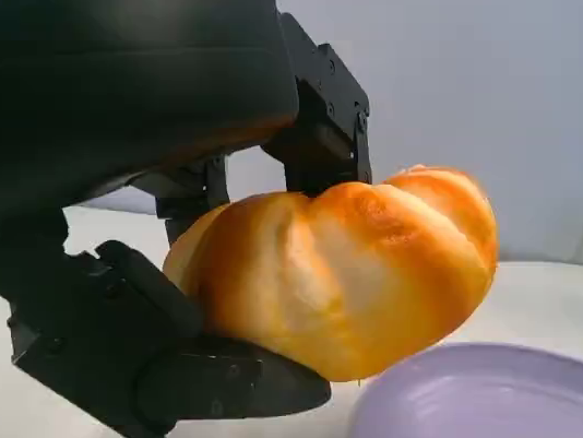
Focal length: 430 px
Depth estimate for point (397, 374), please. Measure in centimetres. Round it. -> The camera is 24 cm from point (397, 374).
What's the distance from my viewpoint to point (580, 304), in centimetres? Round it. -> Around 36 cm.
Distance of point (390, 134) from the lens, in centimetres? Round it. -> It's about 42 cm away.
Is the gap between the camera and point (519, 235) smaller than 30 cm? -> No
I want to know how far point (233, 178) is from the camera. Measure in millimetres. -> Depth: 458 mm.
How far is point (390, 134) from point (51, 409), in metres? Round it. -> That's roughly 0.34 m.
